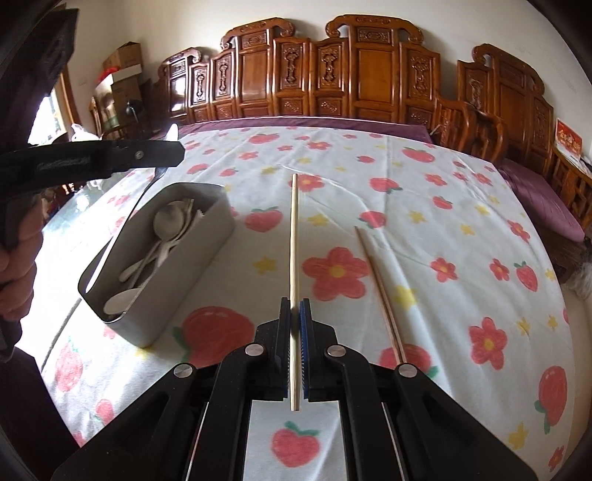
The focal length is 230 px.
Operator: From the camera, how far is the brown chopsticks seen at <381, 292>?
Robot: 0.207 m
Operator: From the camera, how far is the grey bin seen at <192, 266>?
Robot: 0.225 m
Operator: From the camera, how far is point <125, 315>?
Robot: 0.146 m
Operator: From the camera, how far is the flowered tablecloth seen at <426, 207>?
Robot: 0.293 m
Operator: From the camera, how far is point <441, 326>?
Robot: 0.172 m
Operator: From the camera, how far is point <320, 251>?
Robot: 0.252 m
